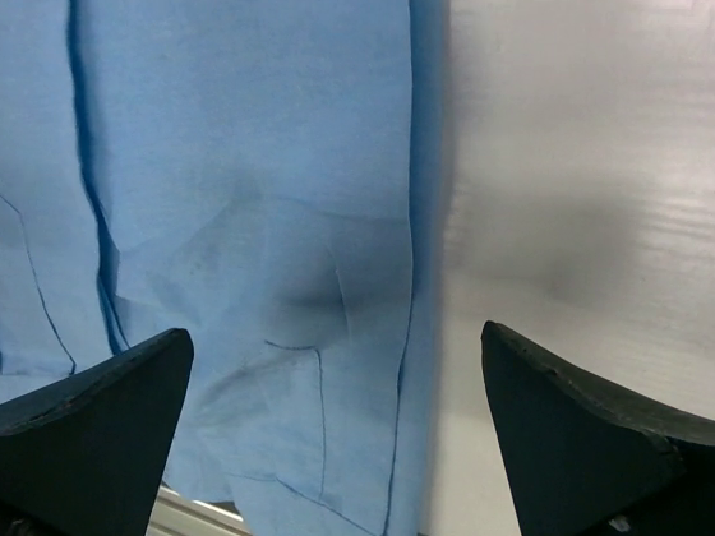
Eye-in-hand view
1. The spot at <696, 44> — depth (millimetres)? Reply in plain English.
From the lens, the spot at <696, 44> is about 127 millimeters away.
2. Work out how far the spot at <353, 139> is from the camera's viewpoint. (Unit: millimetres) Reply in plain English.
The camera is separated from the spot at <353, 139> by 168 millimeters.
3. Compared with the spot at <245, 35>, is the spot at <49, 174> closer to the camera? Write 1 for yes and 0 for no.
0
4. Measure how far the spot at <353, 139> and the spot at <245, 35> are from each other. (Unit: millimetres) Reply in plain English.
The direct distance between the spot at <353, 139> and the spot at <245, 35> works out to 50 millimeters.
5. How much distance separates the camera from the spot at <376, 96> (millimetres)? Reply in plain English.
Relative to the camera, the spot at <376, 96> sits at a depth of 159 millimeters.
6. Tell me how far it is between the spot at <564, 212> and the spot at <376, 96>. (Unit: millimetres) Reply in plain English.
The real-world distance between the spot at <564, 212> and the spot at <376, 96> is approximately 70 millimeters.
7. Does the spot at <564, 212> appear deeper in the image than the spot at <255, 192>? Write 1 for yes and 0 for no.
0
